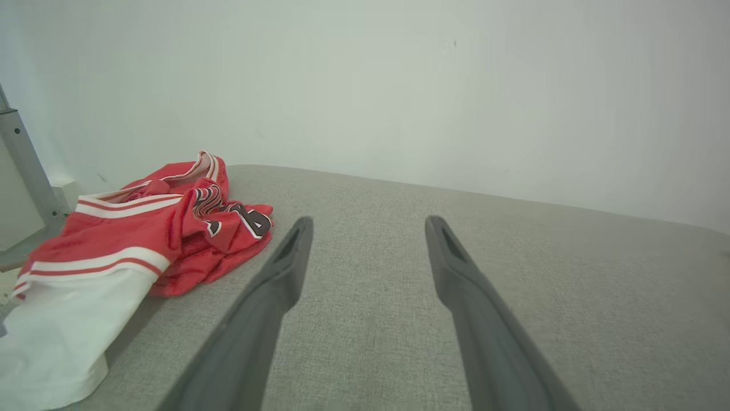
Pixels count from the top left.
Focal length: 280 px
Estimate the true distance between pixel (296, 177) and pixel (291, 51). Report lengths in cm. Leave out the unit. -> 29.2
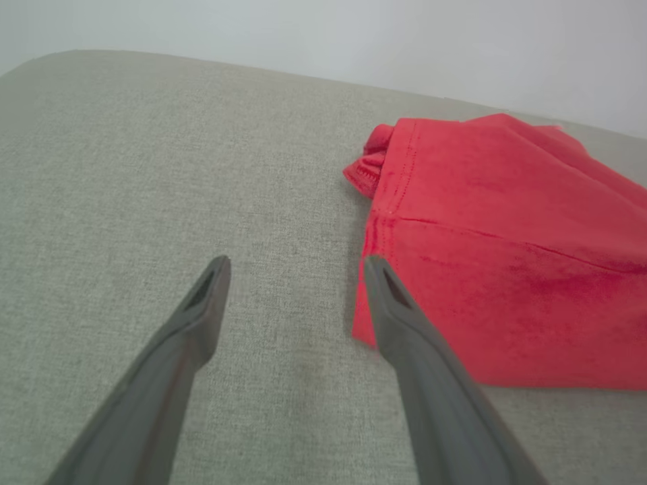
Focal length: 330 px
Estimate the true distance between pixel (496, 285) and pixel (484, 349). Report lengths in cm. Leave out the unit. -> 3.4
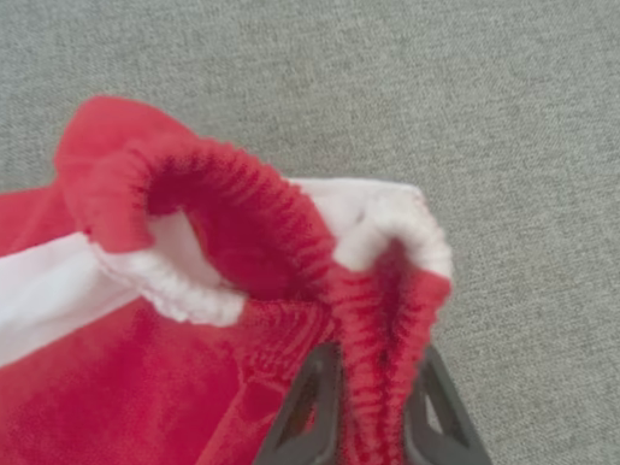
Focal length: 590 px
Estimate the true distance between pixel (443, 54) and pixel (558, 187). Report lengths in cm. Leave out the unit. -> 4.9
